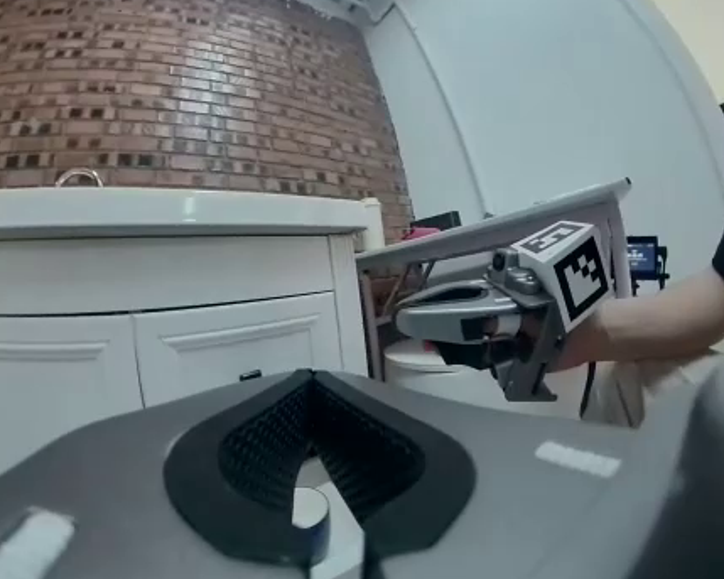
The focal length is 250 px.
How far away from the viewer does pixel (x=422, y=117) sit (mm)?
1154 millimeters
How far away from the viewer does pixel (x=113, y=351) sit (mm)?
206 millimeters
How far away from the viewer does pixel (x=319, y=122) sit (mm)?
944 millimeters
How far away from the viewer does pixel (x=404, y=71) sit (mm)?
1146 millimeters
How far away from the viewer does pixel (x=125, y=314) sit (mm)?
218 millimeters
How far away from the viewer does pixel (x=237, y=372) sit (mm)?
309 millimeters
